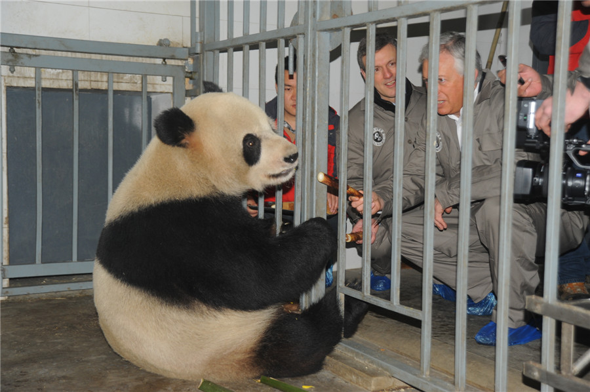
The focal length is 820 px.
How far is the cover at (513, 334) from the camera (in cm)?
256.6
